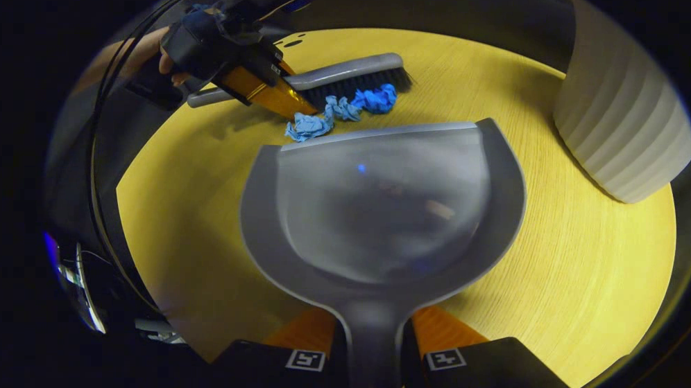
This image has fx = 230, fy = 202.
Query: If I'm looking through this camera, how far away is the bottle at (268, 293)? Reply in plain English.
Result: I don't see any bottle in this image.
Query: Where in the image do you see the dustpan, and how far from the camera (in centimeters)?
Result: (379, 212), 16.6 cm
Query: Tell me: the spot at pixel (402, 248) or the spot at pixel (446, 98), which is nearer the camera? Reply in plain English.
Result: Of the spot at pixel (402, 248) and the spot at pixel (446, 98), the shallower in depth is the spot at pixel (402, 248).
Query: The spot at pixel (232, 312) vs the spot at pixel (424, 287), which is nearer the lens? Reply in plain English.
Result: Of the spot at pixel (232, 312) and the spot at pixel (424, 287), nearest the camera position is the spot at pixel (424, 287).
